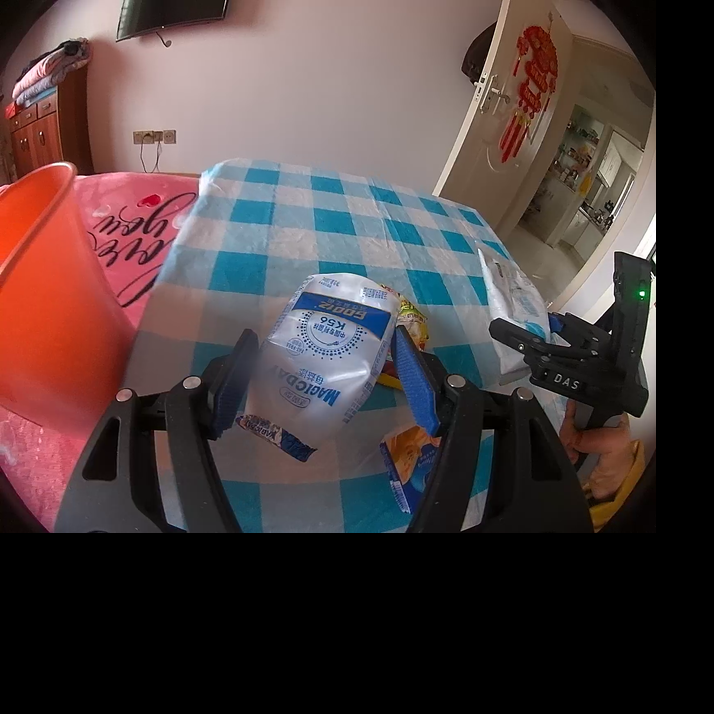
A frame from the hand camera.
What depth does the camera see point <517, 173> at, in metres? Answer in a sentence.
Its depth is about 1.157 m.
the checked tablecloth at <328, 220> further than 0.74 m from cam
nope
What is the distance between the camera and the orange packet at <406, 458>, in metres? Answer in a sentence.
That's 0.135 m.
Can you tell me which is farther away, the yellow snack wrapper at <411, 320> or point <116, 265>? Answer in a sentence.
The farther one is point <116, 265>.
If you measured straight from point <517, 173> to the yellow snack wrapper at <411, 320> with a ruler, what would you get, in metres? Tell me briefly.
About 1.614 m, straight-line.
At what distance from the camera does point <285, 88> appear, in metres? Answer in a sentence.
Its depth is about 1.081 m.
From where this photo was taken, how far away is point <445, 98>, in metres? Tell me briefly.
Close to 1.084 m.
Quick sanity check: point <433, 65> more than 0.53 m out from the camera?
yep
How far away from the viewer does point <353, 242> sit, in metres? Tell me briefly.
Maybe 0.327 m.
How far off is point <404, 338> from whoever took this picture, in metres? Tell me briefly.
0.103 m or so.
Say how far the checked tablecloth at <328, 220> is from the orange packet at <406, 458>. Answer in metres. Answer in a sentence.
They're about 0.300 m apart.
